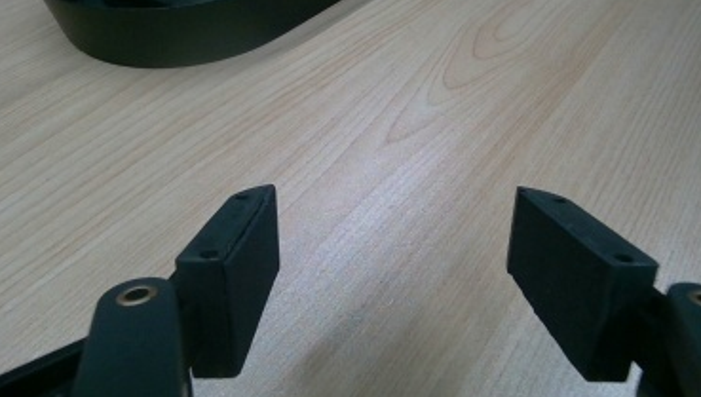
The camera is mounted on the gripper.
I want to know how far the spot at pixel <132, 133> is from the camera.
A. 5.6 cm
B. 17.8 cm
C. 10.0 cm
Answer: B. 17.8 cm
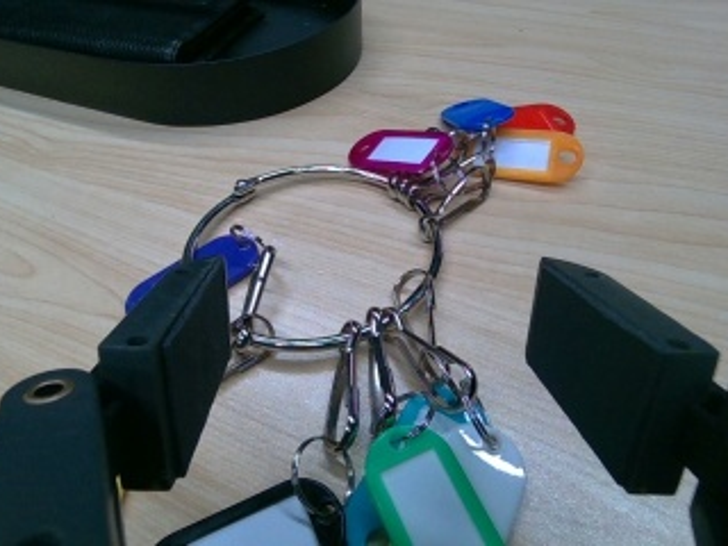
I want to know how far the spot at pixel <3, 217> is from the camera.
A. 40.6 cm
B. 18.7 cm
Answer: B. 18.7 cm
